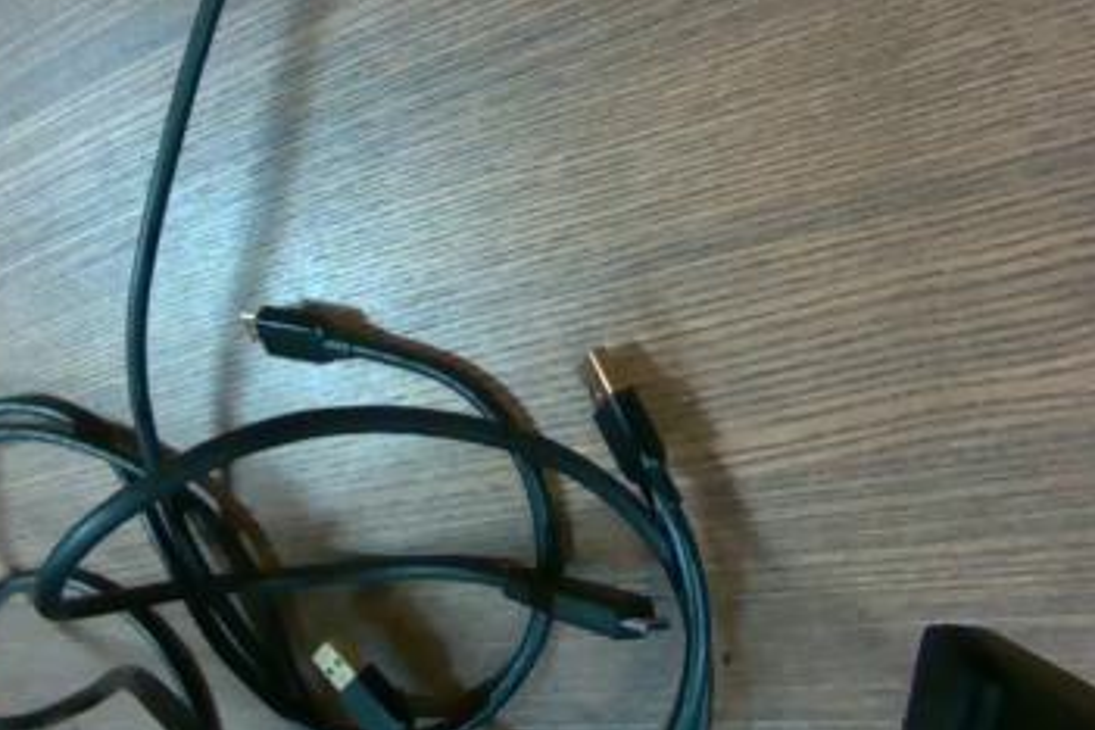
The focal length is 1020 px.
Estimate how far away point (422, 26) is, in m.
0.259
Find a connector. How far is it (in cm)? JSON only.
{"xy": [288, 332], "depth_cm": 27.7}
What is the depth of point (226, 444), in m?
0.287
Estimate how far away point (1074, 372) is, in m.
0.203
